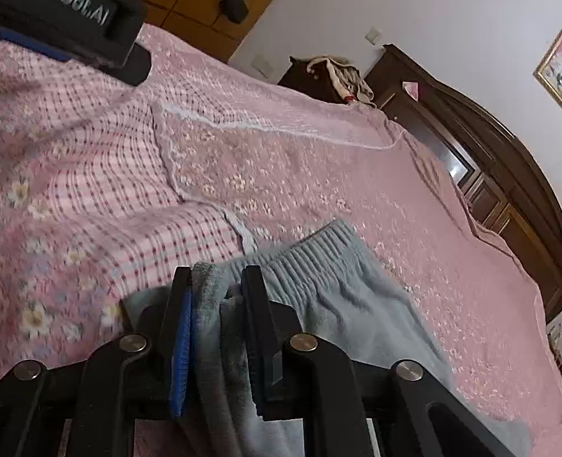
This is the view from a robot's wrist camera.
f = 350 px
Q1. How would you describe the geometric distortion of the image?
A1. Strong wide-angle, fisheye-like curvature

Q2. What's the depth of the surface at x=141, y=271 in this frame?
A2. The depth is 14.1 centimetres.

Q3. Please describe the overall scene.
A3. A black gripper is positioned over a grey garment or cloth resting on a pink patterned bed cover. Brown wooden furniture and a pale wall are visible in the background.

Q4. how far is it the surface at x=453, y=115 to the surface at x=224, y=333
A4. Close to 219.7 centimetres.

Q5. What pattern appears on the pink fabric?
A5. A small floral pattern

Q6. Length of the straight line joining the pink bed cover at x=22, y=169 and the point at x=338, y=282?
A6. 16.4 centimetres or so.

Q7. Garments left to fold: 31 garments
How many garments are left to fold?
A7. There are 31 garments left to fold.

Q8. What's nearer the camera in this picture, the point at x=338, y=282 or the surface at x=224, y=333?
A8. The surface at x=224, y=333 is nearer the lens.

